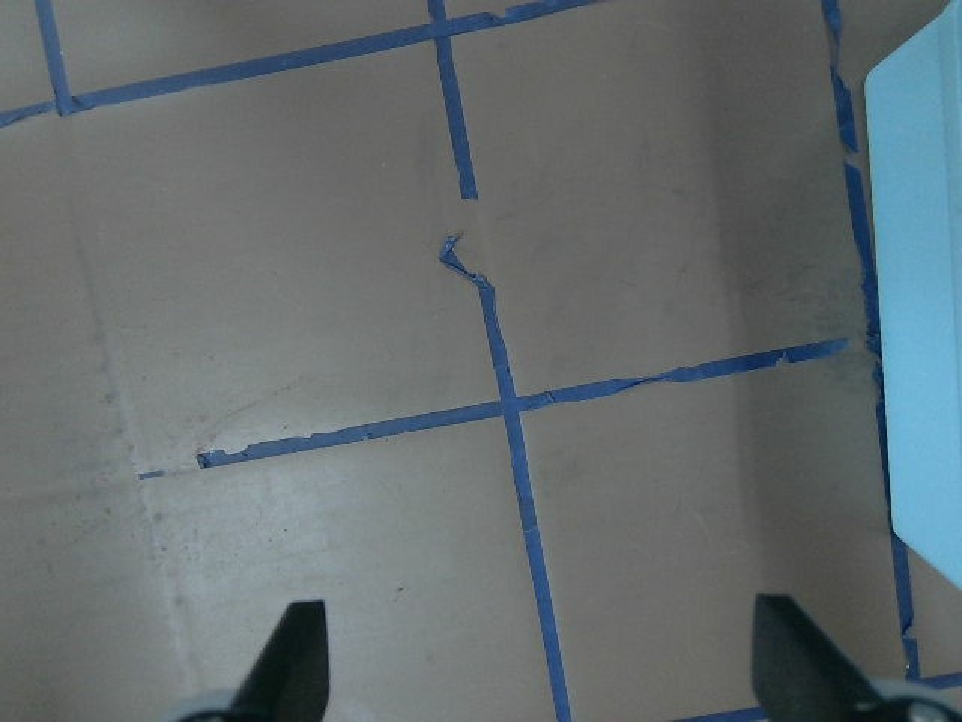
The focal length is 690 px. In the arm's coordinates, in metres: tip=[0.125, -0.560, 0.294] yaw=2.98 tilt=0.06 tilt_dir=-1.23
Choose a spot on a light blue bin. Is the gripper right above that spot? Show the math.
Light blue bin: pixel (913, 91)
Spot straight below the gripper: (516, 429)
Error right in the image ≈ 0.223 m
Error up in the image ≈ 0.194 m
Image right, in the arm's axes = (cos(yaw), sin(yaw)) = (cos(2.98), sin(2.98)) = (-0.987, 0.161)
Image up, in the arm's axes = (-sin(yaw), cos(yaw)) = (-0.161, -0.987)
Move = error right × image right + error up × image up = 0.223 × (-0.987, 0.161) + 0.194 × (-0.161, -0.987) = (-0.251, -0.156) m
New position = tip + move = (0.125, -0.560) + (-0.251, -0.156) = (-0.126, -0.716) m
Length of the move = √((-0.251)² + (-0.156)²) = 0.296 m
Lined up (within 0.02 m)? 0.296 ≥ 0.02, so no
